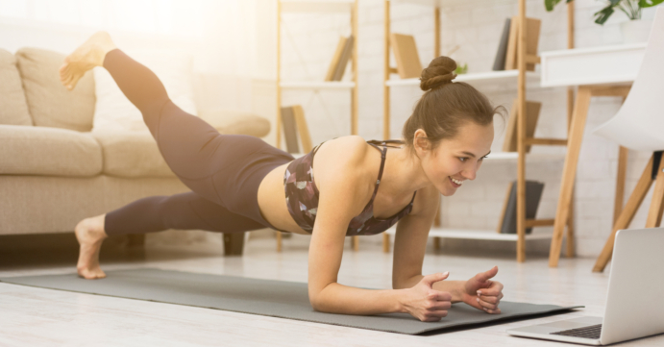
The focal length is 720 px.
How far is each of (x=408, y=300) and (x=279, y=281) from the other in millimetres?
907

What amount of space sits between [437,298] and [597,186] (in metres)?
2.00

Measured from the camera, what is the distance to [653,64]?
218 cm

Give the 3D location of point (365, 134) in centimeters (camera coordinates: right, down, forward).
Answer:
(18, -22, 397)

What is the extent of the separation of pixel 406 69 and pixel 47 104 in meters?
1.64

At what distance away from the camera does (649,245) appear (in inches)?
48.0

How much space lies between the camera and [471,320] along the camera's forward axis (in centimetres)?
142

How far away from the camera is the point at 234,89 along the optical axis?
4.11 m

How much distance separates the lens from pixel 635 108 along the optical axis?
2237 mm

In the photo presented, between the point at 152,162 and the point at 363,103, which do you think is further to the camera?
the point at 363,103

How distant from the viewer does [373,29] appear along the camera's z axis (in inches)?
156

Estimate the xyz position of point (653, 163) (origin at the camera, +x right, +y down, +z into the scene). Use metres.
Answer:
(1.08, -0.03, 2.40)

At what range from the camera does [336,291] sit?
57.5 inches

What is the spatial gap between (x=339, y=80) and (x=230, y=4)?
1008 millimetres

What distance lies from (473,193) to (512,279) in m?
1.28

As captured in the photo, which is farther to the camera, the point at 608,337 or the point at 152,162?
the point at 152,162

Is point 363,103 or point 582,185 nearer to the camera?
point 582,185

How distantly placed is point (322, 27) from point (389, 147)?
2.78 m

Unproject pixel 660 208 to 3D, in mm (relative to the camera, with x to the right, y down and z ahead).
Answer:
(1067, 112, 2335)

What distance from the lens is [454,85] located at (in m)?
1.38

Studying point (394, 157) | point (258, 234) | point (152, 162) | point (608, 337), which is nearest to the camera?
point (608, 337)

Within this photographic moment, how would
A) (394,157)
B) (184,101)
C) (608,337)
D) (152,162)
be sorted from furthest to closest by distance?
(184,101)
(152,162)
(394,157)
(608,337)

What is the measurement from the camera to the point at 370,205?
1534 millimetres
